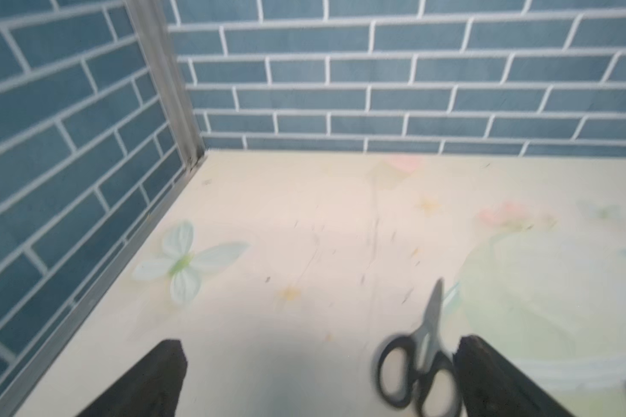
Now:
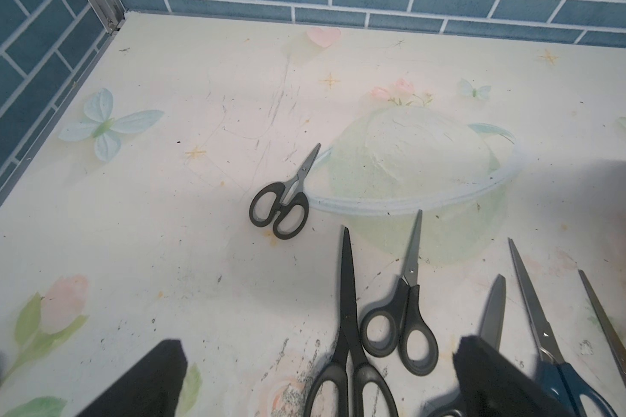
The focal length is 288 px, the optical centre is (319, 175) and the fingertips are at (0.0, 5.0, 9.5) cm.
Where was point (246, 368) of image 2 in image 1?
out of view
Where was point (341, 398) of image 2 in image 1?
out of view
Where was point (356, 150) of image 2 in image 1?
[491, 286]
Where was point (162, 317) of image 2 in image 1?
out of view
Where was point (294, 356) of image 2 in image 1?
out of view
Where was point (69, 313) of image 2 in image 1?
out of view
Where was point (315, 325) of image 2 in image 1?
out of view
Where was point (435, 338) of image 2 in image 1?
out of view
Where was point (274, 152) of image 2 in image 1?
[386, 291]
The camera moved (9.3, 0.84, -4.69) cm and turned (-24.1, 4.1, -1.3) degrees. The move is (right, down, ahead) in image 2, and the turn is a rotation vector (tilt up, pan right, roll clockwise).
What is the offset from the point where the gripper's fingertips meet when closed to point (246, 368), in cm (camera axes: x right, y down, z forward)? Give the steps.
Match in image 1: out of view, so can't triangulate
Depth by eye ≈ 22.9 cm
Right of the camera ≈ -5.8 cm
Down from the camera ≈ 14.3 cm
Offset = (right, down, depth) - fingertips = (-5.8, 14.3, 22.9) - (0.0, 5.0, 9.5) = (-5.8, 9.3, 13.4) cm
Between the fingers? no
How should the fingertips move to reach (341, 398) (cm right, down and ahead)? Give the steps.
Match in image 1: out of view, so can't triangulate
Depth by eye ≈ 21.8 cm
Right of the camera ≈ 1.7 cm
Down from the camera ≈ 15.7 cm
Offset = (right, down, depth) - fingertips = (1.7, 15.7, 21.8) - (0.0, 5.0, 9.5) = (1.7, 10.7, 12.3) cm
Between the fingers? no
